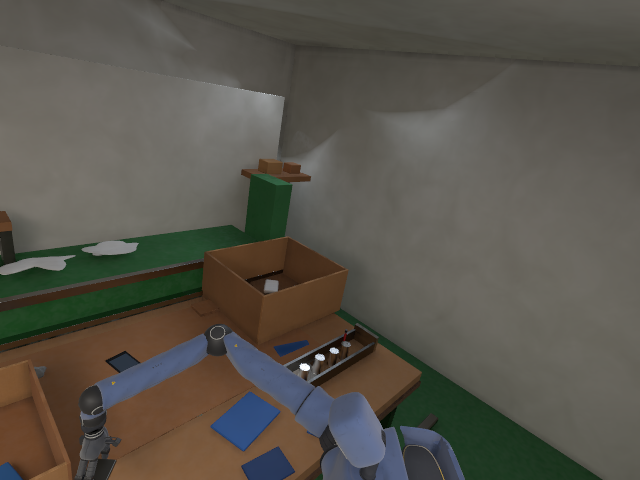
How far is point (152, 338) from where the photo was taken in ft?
7.512

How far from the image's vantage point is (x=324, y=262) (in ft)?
9.956

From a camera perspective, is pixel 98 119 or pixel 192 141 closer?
pixel 98 119

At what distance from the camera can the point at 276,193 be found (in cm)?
333.9

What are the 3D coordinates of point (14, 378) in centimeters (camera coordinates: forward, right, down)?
(167.5, -141.9, 64.3)

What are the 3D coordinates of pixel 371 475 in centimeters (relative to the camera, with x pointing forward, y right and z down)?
(91.9, 13.1, 60.0)

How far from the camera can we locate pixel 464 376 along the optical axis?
11.446 feet

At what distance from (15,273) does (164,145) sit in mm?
1418

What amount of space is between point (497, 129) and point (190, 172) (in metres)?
2.701

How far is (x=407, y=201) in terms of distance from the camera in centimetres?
363.7

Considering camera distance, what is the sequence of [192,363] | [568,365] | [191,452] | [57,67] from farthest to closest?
[568,365] > [57,67] > [191,452] > [192,363]

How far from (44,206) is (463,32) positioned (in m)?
3.146

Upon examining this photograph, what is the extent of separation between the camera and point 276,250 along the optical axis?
3.261 metres

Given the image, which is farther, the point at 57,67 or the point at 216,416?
the point at 57,67

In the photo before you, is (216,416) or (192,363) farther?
(216,416)

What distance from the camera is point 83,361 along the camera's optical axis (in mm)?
2019

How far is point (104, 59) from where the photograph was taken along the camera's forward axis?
120.61 inches

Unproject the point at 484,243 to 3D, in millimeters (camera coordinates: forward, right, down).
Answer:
(3177, 1450, 31)

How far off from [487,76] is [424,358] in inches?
107.09

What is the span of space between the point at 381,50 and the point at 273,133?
1.363m

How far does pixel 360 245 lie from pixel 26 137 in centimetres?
306.7

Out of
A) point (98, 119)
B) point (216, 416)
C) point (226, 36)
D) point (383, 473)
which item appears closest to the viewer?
point (383, 473)

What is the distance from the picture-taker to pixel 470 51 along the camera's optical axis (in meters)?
2.861
